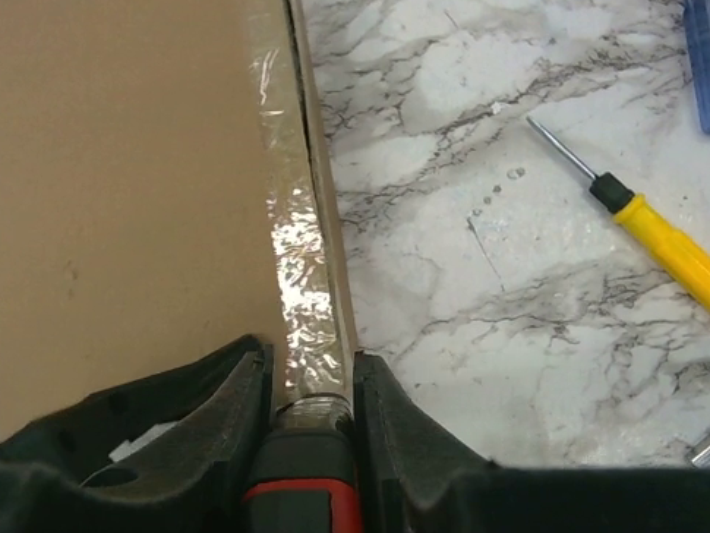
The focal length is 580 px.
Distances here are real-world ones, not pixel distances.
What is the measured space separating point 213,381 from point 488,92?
0.212 metres

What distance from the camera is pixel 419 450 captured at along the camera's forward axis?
83mm

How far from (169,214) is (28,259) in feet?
0.265

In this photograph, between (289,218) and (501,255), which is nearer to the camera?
(289,218)

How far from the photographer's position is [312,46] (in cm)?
33.6

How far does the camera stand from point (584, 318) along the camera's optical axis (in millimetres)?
302

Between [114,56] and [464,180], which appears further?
[464,180]

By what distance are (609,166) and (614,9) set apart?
85 mm

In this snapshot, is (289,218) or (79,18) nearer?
(289,218)

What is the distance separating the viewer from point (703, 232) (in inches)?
11.72

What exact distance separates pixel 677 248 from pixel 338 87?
0.649 feet

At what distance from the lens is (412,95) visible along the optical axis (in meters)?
0.325

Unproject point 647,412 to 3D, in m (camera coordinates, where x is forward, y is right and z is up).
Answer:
(0.294, 0.152, -0.075)

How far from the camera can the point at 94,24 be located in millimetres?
274

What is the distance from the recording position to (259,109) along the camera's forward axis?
257mm

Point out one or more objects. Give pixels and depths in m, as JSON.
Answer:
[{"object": "yellow-handled screwdriver", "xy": [671, 248], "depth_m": 0.284}]

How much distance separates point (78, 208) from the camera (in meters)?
0.271

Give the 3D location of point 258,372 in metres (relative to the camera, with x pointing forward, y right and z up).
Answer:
(0.124, -0.021, -0.023)
